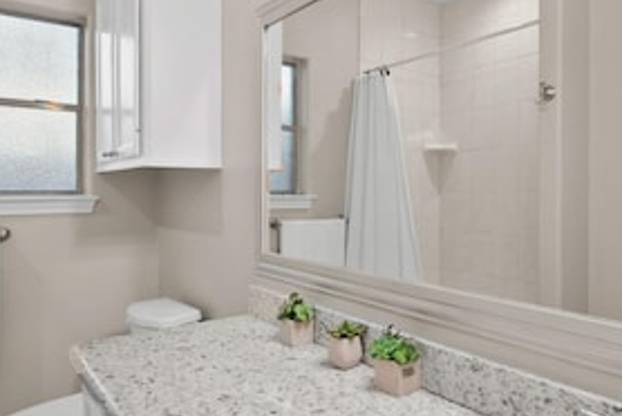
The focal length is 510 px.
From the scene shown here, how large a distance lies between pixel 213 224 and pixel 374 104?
1117mm

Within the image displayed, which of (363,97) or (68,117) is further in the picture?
(68,117)

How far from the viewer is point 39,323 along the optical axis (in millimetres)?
2610

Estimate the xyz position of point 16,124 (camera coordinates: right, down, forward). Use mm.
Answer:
(-1307, -390, 2633)

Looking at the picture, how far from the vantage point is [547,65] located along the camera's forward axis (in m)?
0.84

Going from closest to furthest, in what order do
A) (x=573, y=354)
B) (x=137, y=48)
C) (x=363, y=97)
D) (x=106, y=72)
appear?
(x=573, y=354) → (x=363, y=97) → (x=137, y=48) → (x=106, y=72)

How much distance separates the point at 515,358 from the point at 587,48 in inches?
22.2

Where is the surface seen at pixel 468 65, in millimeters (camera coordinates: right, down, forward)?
(332, -290, 1002)

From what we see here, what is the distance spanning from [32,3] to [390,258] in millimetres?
2212

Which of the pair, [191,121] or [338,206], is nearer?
[338,206]

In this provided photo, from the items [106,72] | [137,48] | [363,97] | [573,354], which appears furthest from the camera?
[106,72]

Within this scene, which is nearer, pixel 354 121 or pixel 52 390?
pixel 354 121

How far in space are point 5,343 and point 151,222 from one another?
81 cm

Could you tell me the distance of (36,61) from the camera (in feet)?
8.76

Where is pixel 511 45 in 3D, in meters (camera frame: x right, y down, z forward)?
(0.38, -0.30, 0.91)

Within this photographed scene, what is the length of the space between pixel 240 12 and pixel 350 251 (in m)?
1.06

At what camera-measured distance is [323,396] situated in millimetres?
1062

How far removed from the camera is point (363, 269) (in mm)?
1353

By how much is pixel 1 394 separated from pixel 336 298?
74.1 inches

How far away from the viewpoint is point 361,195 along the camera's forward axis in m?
1.38

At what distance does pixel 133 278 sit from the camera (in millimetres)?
2795

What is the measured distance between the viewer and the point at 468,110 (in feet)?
3.31

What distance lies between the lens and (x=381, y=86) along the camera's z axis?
1267 millimetres
